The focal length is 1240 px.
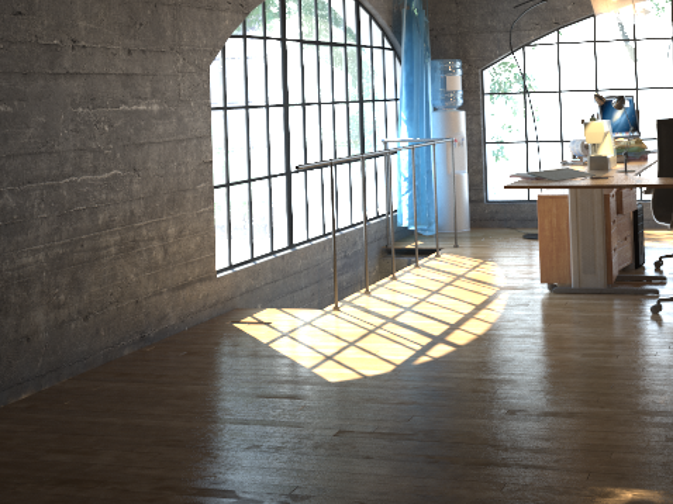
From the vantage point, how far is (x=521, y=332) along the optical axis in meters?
6.18

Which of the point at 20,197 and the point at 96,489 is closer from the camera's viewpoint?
the point at 96,489

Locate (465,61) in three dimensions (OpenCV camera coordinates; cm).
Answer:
(113, -166, 1074)

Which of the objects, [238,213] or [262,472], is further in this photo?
[238,213]

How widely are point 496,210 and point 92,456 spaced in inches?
272

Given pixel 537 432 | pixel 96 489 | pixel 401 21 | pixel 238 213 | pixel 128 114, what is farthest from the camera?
pixel 238 213

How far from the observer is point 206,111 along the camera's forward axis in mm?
6803

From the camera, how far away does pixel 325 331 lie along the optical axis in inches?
253

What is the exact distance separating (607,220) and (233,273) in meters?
2.17

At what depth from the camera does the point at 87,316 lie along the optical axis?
571 cm

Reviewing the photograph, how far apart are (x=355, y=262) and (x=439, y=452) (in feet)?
16.4

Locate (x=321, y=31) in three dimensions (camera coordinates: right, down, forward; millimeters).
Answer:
(-374, -5474, 30606)

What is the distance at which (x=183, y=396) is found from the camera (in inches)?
203

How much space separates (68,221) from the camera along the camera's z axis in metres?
5.53

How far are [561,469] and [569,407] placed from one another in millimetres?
760

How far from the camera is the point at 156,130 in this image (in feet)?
20.6

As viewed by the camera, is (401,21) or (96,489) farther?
(401,21)

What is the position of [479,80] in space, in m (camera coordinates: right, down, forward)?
(1.25, -1.48, 10.72)

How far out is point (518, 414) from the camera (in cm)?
467

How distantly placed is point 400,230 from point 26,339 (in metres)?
5.36

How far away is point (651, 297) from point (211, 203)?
2.51 meters

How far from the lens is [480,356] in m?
5.67

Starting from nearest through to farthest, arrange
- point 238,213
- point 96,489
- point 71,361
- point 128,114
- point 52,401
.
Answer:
point 96,489
point 52,401
point 71,361
point 128,114
point 238,213
